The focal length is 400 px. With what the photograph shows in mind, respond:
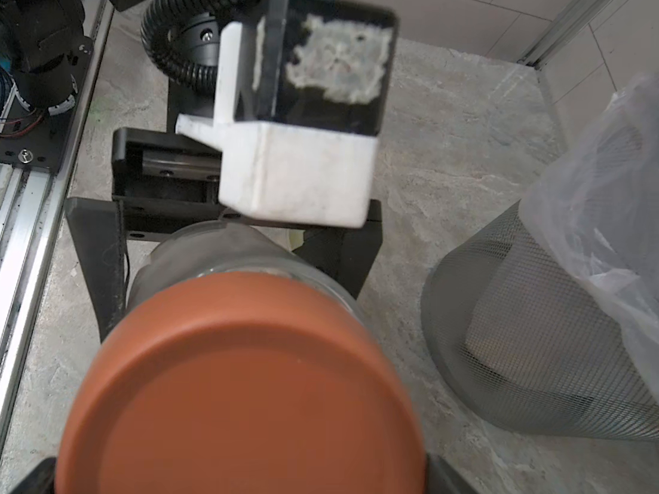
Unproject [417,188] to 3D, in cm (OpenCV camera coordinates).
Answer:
(11.4, -7.6, 61.0)

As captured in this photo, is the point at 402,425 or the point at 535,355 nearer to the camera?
the point at 402,425

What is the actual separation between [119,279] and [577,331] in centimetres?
34.2

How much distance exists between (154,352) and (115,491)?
0.029 m

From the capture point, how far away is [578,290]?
1.109 feet

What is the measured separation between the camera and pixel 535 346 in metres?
0.409

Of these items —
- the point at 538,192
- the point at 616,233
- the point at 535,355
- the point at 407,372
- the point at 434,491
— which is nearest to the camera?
the point at 434,491

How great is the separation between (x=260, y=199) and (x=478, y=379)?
0.475 m

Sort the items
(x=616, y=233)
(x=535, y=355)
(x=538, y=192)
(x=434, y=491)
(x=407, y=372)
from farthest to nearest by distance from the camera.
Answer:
(x=407, y=372) > (x=535, y=355) > (x=538, y=192) > (x=616, y=233) > (x=434, y=491)

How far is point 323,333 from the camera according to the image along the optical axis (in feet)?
0.253

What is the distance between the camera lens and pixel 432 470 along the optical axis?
0.094 meters

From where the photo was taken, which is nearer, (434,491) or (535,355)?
(434,491)

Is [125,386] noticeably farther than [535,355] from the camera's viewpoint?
No

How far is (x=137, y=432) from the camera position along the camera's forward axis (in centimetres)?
7.0

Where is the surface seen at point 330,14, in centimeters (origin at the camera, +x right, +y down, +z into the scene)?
(-0.1, -4.0, 7.5)

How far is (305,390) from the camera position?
0.255 ft

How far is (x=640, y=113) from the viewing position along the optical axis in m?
0.308

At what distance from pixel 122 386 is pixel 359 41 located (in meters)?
0.075

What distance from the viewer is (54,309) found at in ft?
1.167

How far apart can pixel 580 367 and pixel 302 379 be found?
0.366 metres

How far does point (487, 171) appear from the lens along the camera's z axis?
67.8 centimetres

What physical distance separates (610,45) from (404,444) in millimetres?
833

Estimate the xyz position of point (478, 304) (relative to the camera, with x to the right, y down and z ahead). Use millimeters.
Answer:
(149, 58, 478)
